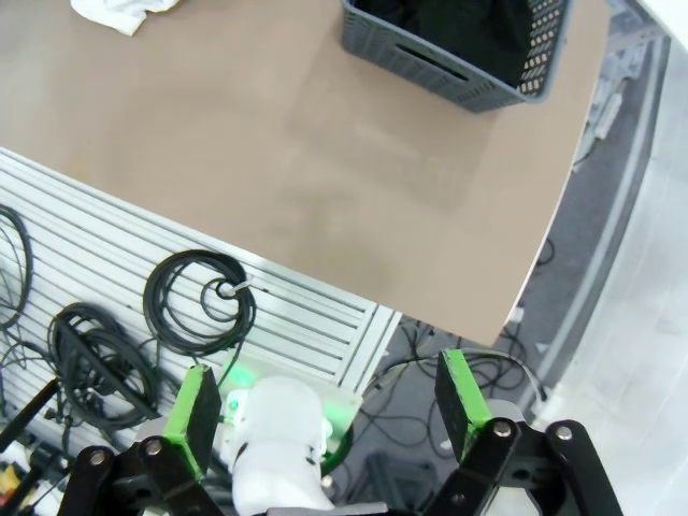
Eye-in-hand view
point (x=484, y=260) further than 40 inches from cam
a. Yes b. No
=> b. No
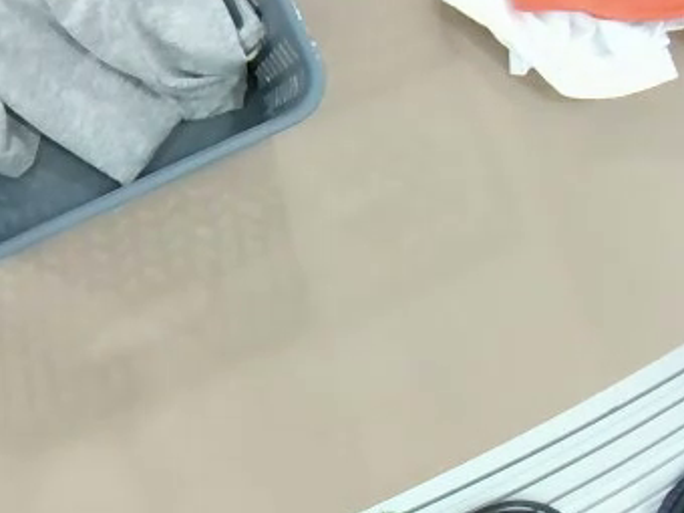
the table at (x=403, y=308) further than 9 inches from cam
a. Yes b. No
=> a. Yes
